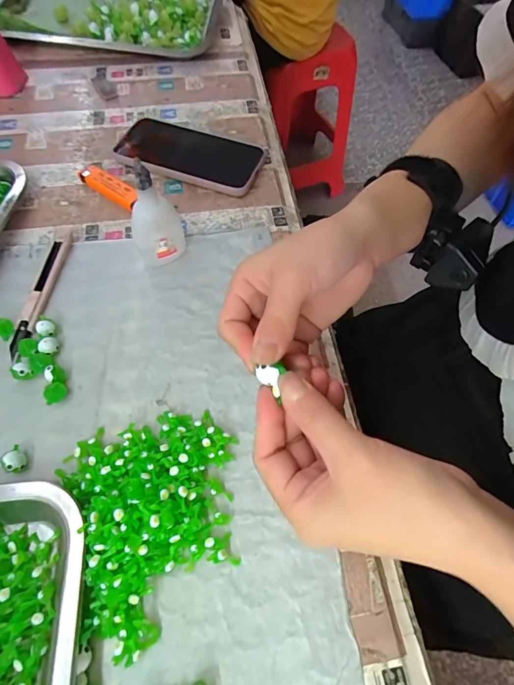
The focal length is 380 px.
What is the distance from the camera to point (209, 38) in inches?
21.63

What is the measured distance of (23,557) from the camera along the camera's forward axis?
0.241 metres

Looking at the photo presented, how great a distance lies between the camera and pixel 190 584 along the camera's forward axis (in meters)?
0.240

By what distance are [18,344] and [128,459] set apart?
13.9cm

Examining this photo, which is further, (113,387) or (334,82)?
(334,82)

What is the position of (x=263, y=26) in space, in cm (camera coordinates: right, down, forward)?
(1.7, -79.2, 95.3)

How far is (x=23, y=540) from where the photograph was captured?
249mm

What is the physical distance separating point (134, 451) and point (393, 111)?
7.106ft

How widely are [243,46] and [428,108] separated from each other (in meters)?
1.921

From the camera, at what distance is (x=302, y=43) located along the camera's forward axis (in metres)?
1.041

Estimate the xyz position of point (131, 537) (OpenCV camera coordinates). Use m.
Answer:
(-0.077, 0.120, 0.234)

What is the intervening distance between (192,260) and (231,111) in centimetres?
24.6

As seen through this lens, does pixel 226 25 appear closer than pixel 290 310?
No

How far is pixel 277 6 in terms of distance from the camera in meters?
0.938

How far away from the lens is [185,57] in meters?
0.527

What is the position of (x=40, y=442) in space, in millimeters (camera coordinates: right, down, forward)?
(-161, 74, 283)

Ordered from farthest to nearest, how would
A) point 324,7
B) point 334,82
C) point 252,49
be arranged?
point 334,82, point 324,7, point 252,49

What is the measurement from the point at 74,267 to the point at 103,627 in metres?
0.286

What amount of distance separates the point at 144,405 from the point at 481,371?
259 mm

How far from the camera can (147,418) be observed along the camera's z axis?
0.291 meters

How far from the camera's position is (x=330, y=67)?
1.160 meters

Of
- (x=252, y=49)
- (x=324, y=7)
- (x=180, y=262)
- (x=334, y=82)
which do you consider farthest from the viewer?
(x=334, y=82)

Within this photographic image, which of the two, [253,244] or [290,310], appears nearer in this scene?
[290,310]
